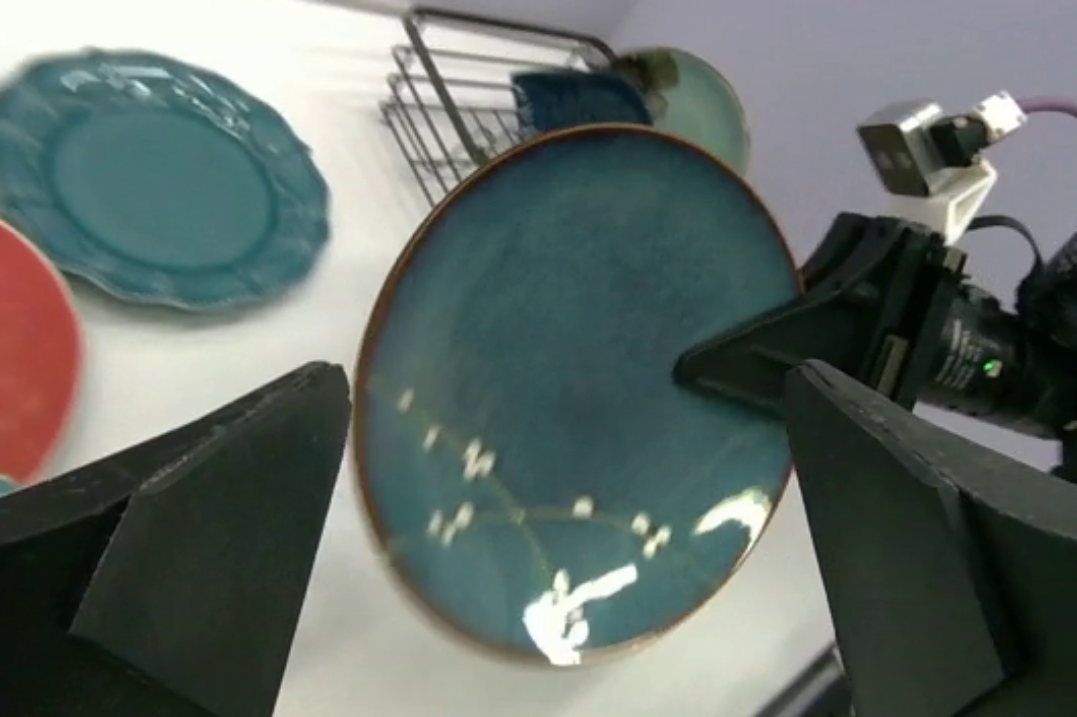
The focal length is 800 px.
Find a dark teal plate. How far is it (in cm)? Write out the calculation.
Location: (561, 498)
Endpoints: (562, 665), (586, 129)
Size in the image = √((586 − 562)² + (665 − 129)²) = 537 px
Real size ≈ 20.3 cm
Depth = focal length × real size ÷ size in the image = 800 × 20.3 ÷ 537 = 30.2 cm
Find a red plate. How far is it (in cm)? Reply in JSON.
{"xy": [11, 330], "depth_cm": 39.8}
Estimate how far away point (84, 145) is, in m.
0.488
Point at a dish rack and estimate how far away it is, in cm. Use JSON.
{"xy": [450, 110], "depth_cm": 59.0}
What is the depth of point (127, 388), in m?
0.432
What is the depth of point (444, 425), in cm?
28.6
